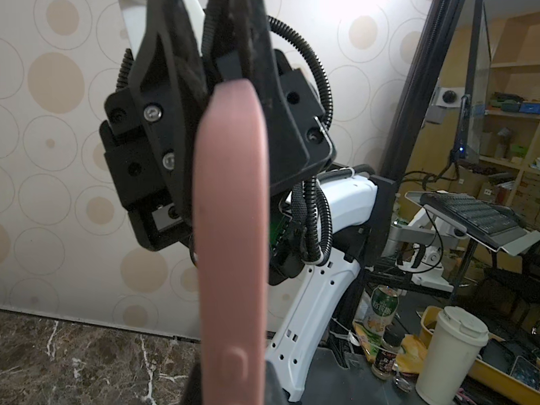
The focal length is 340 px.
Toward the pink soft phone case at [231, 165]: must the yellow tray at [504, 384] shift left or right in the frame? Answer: left
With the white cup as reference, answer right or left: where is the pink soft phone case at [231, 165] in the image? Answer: left
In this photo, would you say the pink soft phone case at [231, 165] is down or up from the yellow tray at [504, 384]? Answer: up
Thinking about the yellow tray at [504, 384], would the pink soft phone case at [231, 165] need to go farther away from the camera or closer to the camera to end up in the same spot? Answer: farther
